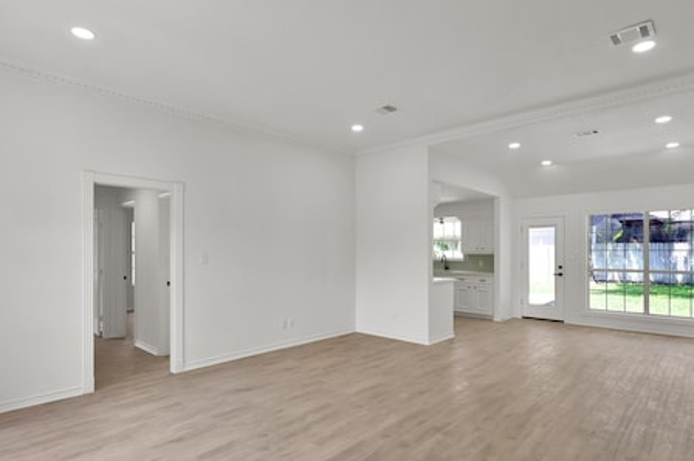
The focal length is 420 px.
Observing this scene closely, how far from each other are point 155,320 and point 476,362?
4.14 m

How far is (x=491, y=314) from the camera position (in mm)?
8012

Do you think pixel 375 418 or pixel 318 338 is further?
pixel 318 338

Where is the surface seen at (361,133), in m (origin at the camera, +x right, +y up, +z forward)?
(0.22, 1.30, 5.79)

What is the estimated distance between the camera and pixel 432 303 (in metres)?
5.99

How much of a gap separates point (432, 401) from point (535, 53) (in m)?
3.05

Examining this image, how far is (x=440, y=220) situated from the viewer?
30.2 feet

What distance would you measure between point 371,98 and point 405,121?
0.90m

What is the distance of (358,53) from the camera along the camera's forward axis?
348 cm

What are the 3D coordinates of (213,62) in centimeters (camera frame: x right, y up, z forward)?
(-112, 141, 373)

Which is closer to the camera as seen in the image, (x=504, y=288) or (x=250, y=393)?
(x=250, y=393)

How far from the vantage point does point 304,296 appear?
20.0 feet

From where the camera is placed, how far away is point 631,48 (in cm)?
321

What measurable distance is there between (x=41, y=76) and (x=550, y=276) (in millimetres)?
7963

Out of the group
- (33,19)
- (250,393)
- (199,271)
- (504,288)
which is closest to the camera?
(33,19)

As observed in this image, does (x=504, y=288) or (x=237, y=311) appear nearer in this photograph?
(x=237, y=311)

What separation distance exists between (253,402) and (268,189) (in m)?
2.90

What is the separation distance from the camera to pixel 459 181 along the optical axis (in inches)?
264

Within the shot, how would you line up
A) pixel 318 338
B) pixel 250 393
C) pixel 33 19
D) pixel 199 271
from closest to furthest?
pixel 33 19 → pixel 250 393 → pixel 199 271 → pixel 318 338

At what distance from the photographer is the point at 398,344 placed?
5.89 m

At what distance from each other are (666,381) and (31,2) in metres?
6.26

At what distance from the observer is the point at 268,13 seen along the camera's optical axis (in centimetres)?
295

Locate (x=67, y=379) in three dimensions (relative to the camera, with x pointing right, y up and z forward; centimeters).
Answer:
(-256, -139, 398)
